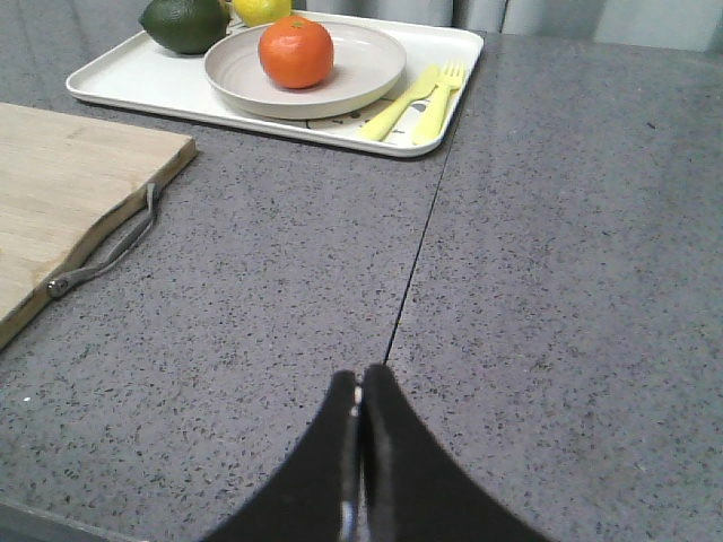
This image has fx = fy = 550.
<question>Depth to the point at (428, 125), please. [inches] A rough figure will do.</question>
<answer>It's 19 inches away.</answer>
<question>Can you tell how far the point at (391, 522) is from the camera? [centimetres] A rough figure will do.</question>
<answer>The camera is 6 centimetres from the point at (391, 522).</answer>
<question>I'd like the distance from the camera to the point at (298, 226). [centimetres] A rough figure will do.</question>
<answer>Looks like 40 centimetres.</answer>
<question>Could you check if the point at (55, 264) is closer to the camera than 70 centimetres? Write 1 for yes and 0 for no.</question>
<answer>1</answer>
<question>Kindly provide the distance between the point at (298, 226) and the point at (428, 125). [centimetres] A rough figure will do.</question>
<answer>roughly 16 centimetres</answer>
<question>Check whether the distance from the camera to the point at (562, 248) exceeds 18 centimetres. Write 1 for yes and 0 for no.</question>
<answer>1</answer>
